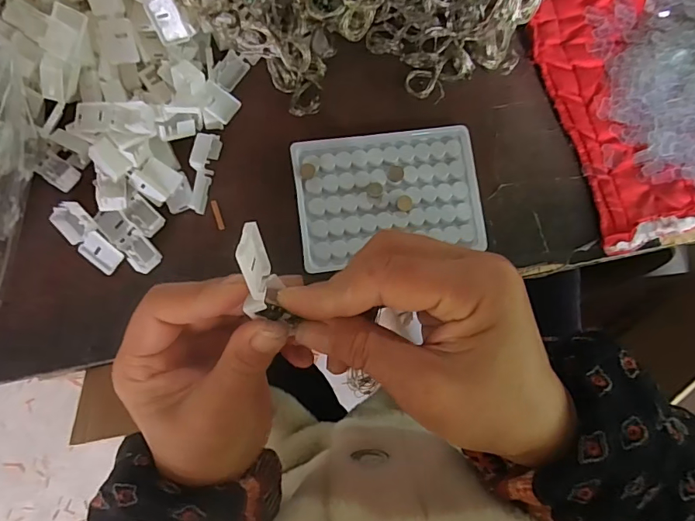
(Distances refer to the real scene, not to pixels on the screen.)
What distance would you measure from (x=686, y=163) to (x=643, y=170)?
3.2cm

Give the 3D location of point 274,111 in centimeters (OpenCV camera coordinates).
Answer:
(-5.4, -11.0, 33.9)

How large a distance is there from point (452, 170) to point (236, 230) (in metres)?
0.163

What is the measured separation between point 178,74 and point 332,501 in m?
0.268

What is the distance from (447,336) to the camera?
17.9 centimetres

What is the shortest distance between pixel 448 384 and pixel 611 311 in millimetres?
830

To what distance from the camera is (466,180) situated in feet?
1.102

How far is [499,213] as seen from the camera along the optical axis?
0.344 m

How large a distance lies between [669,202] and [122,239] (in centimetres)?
40.2

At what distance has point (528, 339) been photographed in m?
0.183

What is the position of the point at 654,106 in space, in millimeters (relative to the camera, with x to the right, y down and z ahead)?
(233, -117, 349)

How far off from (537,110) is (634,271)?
2.050 ft

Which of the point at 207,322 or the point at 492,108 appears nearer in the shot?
the point at 207,322

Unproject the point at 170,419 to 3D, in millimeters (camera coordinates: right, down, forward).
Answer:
(-81, 73, 209)

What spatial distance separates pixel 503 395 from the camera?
0.576 ft

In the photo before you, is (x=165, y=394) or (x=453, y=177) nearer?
(x=165, y=394)

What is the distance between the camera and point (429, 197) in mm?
332

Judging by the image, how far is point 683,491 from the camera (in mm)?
198

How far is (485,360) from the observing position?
173mm

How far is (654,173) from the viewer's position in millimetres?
346

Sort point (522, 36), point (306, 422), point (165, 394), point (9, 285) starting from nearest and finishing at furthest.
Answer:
point (165, 394) → point (9, 285) → point (522, 36) → point (306, 422)

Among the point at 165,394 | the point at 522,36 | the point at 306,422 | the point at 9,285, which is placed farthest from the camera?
the point at 306,422

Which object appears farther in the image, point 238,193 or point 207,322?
point 238,193
